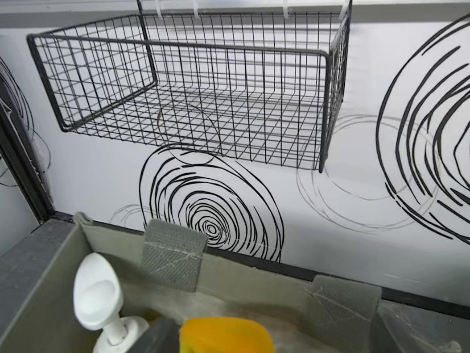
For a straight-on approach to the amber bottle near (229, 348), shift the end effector 2.3 cm to the left and 6.0 cm down.
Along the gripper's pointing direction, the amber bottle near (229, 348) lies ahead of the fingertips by 3.3 cm.
